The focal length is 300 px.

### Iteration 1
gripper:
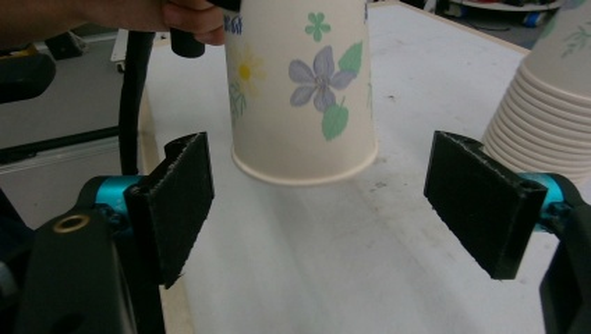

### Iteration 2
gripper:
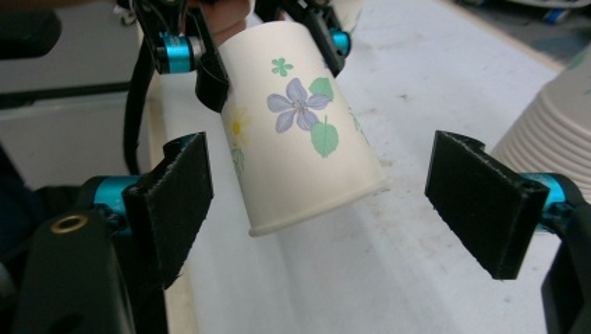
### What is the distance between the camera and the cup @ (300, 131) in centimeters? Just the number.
11.3

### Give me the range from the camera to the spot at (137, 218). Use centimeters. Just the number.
6.5

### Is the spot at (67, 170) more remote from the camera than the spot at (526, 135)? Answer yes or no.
Yes.

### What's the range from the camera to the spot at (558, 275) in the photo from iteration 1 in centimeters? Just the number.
6.8

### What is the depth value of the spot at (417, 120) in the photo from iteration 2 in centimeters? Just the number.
32.0

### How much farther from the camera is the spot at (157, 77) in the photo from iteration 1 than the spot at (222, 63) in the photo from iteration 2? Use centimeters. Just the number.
27.8

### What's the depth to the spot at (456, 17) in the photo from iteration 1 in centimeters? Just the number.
246.7

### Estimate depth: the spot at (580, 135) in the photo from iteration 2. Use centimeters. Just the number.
17.3

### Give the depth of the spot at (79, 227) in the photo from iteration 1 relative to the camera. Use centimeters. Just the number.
6.4

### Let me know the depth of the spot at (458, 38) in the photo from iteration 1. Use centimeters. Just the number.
48.1

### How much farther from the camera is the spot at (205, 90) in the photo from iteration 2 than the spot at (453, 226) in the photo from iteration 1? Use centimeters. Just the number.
3.0

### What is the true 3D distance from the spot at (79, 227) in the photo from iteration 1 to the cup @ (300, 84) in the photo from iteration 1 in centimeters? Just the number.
8.3

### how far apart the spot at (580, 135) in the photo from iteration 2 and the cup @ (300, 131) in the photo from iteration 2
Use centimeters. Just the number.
17.3

